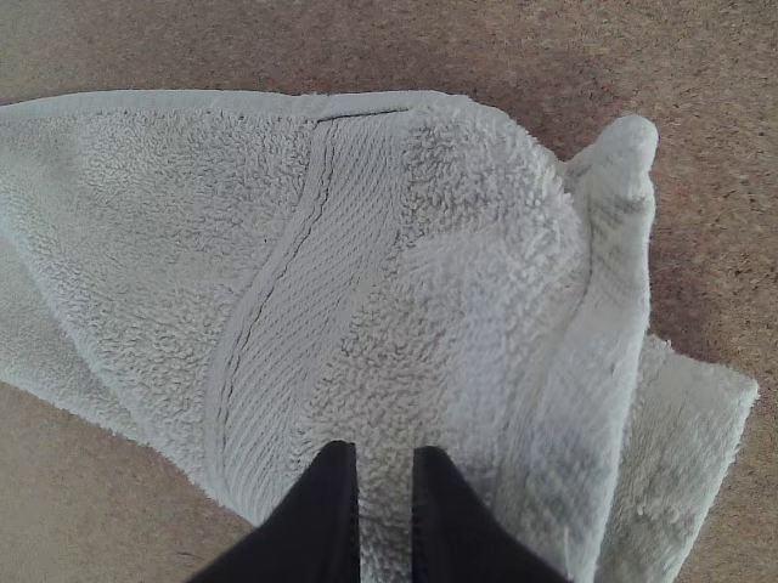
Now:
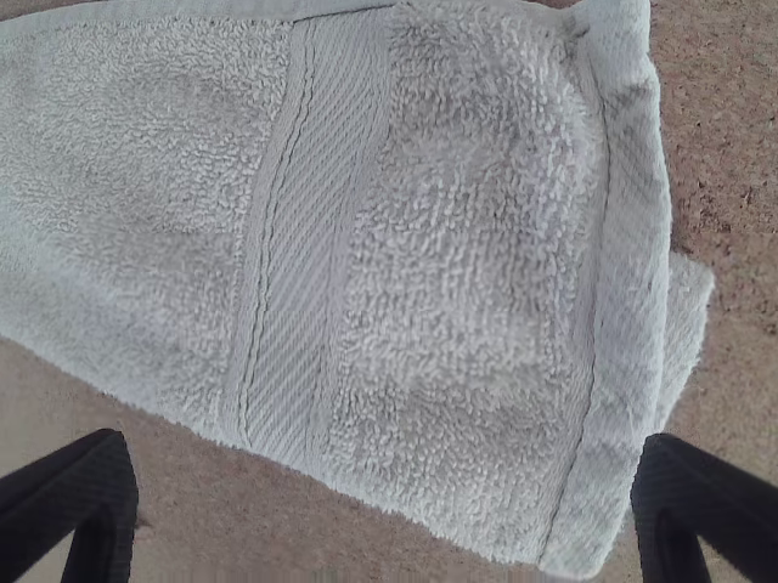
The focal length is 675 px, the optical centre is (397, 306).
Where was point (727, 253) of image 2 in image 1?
out of view
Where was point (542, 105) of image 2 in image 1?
moved
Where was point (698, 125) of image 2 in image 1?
out of view
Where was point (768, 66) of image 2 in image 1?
out of view
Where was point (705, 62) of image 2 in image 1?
out of view
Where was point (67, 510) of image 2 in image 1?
on the gripper
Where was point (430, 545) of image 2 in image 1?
out of view
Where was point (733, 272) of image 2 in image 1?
out of view
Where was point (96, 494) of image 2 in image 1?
on the gripper
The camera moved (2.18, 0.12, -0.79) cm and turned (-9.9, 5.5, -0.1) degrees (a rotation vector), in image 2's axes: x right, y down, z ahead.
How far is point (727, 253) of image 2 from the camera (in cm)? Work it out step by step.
Match in image 1: out of view, so can't triangulate
Depth ≈ 12.4 cm
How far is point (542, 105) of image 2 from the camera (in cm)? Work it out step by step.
Match in image 1: it moved, so can't triangulate
Depth ≈ 12.7 cm
